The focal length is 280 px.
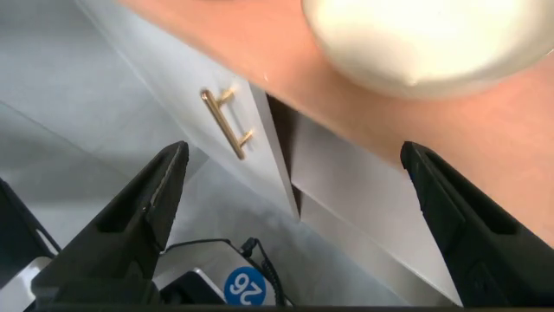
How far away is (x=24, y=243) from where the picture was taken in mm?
387

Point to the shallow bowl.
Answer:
(423,43)

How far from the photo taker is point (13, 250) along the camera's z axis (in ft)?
1.235
